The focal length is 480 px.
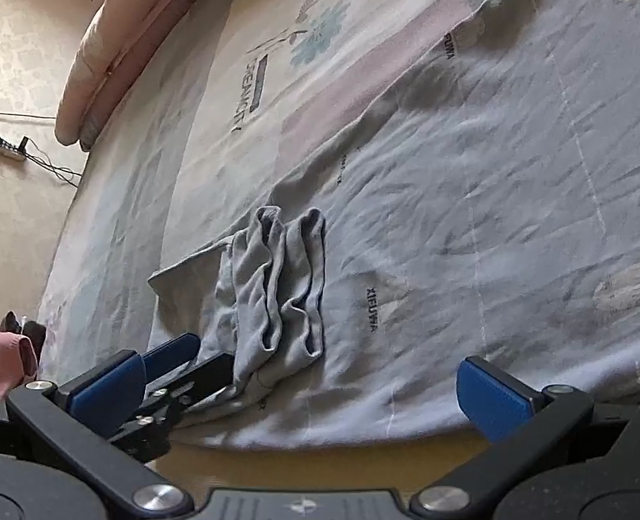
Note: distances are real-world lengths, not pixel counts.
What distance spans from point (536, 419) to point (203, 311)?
0.912 feet

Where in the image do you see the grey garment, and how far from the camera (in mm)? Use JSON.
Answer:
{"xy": [579, 136], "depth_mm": 154}

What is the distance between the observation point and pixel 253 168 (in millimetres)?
365

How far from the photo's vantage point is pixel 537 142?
0.168 metres

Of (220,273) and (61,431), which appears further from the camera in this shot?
(220,273)

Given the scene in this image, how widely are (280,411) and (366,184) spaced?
120 mm

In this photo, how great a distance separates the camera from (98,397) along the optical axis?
0.345ft

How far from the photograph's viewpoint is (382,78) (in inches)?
10.71

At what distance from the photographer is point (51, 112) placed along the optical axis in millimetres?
1880

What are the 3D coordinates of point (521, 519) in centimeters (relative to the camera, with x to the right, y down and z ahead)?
(2.5, 3.2, 4.9)

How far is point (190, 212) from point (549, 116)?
333mm

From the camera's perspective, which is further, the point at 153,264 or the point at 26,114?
the point at 26,114

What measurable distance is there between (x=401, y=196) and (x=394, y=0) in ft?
0.568

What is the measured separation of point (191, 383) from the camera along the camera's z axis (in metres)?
0.237

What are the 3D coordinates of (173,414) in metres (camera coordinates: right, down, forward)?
(-0.073, 0.078, 0.226)

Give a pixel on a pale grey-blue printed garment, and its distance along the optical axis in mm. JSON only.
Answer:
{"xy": [611, 164], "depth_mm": 141}

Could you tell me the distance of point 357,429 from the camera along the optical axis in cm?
18.9

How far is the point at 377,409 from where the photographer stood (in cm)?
18.7

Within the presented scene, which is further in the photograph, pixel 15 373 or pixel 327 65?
pixel 15 373
